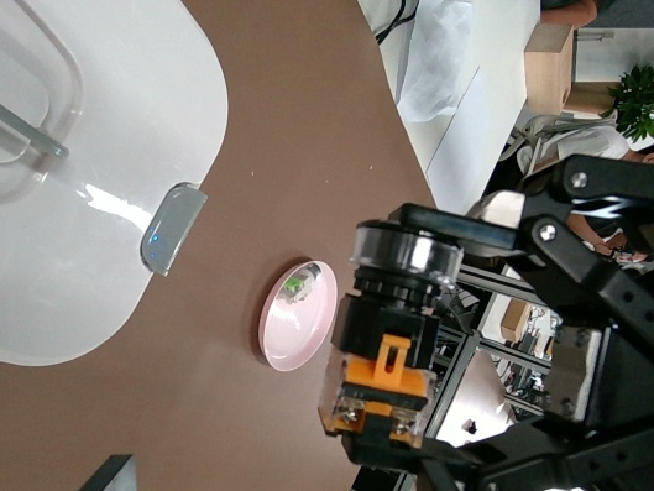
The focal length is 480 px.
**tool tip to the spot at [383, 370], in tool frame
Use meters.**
right: 0.035; up: 0.041; back: 0.006

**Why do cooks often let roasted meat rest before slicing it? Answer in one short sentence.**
Resting helps the meat hold on to its juices when it is cut.

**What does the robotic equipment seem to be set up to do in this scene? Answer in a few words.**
Handling objects on a tabletop

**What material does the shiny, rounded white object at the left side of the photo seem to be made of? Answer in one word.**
Plastic

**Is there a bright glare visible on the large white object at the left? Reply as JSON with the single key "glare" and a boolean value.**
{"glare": true}

